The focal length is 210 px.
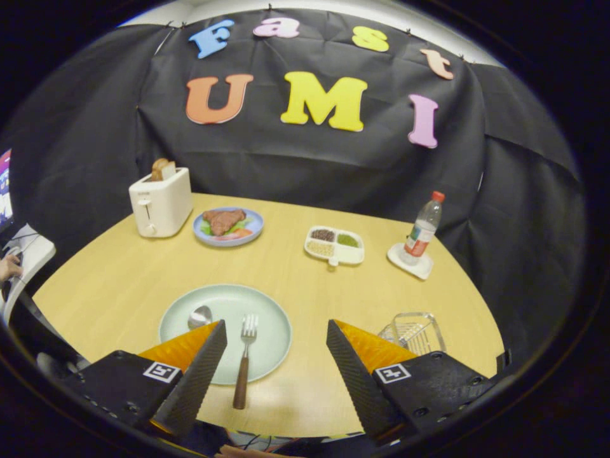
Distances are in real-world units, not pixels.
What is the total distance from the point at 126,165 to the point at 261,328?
101.6cm

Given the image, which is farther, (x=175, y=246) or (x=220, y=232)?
(x=220, y=232)

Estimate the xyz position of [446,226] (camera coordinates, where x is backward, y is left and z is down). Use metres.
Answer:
(-0.902, -0.761, -0.023)

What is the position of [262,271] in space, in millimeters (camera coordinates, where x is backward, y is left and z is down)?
(-418, 88, 104)

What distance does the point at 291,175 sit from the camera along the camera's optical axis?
0.858 metres

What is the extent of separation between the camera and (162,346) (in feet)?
0.245

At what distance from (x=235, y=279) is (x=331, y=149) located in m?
0.705

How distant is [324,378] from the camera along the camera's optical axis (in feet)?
0.694

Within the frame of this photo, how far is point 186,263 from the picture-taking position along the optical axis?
0.387m

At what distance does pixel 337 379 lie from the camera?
21.0cm

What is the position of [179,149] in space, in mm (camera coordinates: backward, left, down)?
(-747, 567, -433)

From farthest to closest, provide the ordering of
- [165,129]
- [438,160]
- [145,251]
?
[438,160], [165,129], [145,251]

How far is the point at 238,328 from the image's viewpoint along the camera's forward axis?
0.267m

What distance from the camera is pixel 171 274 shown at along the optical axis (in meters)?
0.343

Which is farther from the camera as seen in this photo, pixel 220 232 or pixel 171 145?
pixel 171 145

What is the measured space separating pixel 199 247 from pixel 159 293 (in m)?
0.183

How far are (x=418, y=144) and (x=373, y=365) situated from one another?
0.994 m

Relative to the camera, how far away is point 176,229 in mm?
470

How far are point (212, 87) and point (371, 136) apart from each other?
750 mm

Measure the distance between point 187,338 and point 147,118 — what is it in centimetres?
108.8

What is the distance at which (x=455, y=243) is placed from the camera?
0.910 m

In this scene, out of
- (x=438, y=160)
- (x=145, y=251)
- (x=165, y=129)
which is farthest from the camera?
(x=438, y=160)

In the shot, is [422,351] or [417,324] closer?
[422,351]
